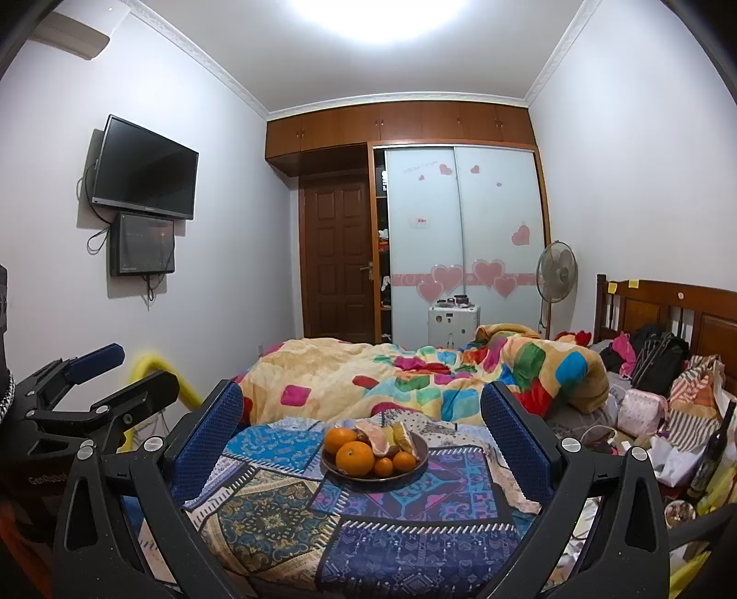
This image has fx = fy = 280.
- the spot at (258, 70) distance to camera: 155 cm
- the spot at (281, 141) or the spot at (457, 502) farther away: The spot at (281, 141)
- farther object (the spot at (411, 155) | the spot at (259, 491)): The spot at (411, 155)
- the spot at (457, 502) distance from the spot at (259, 491): 31 cm
- depth of the spot at (272, 297): 266 cm
- depth of the spot at (268, 162): 248 cm
